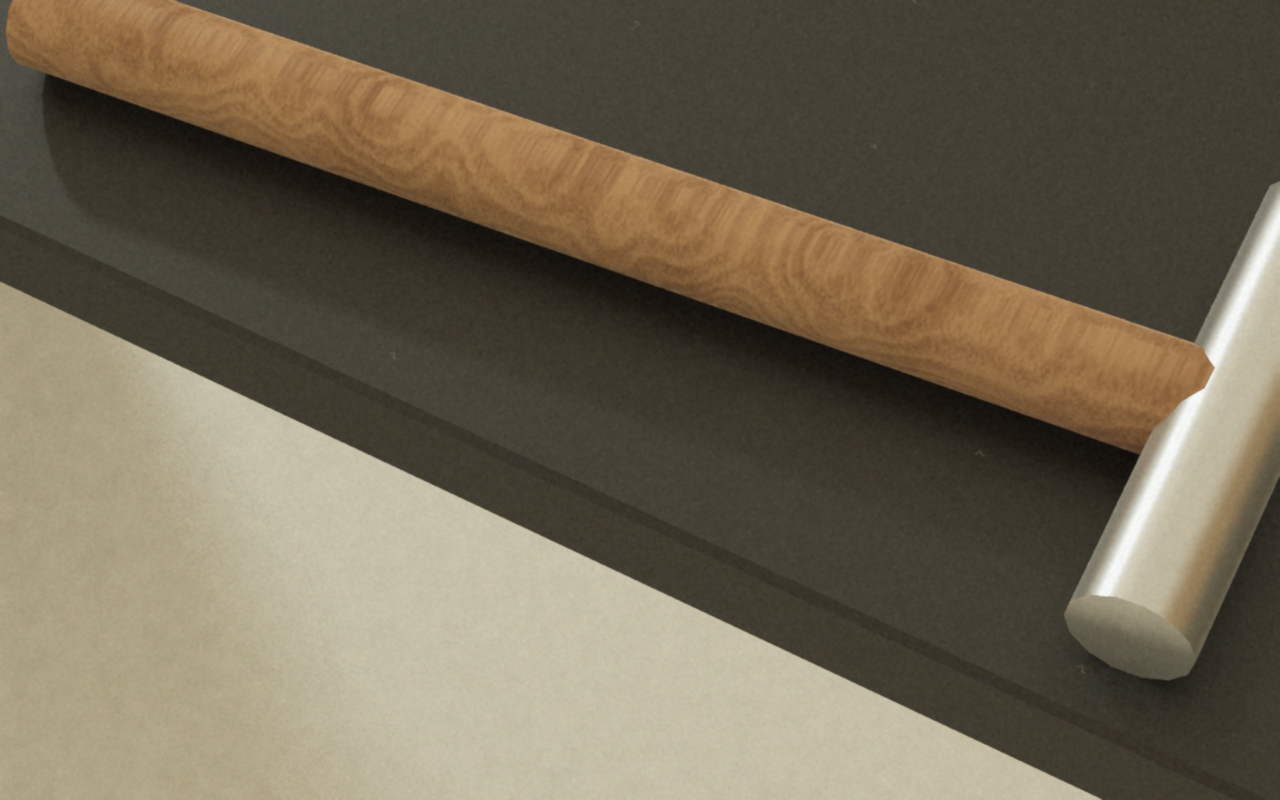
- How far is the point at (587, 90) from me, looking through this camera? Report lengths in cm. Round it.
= 74
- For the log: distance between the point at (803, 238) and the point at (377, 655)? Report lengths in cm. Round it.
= 100
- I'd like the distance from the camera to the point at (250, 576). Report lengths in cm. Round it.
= 169
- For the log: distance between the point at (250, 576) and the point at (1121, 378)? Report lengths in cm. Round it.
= 108
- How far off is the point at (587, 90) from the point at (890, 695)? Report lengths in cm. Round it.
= 16
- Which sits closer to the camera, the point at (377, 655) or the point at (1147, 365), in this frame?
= point at (1147, 365)
